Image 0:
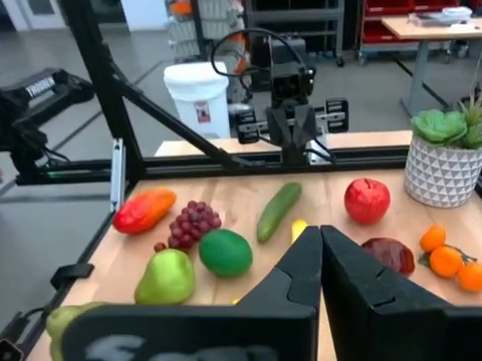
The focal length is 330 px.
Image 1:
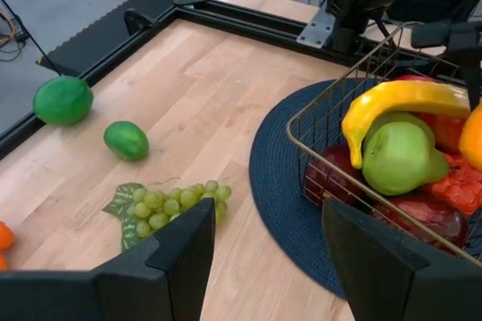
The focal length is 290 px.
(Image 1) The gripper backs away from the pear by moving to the left.
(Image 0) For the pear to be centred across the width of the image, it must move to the right.
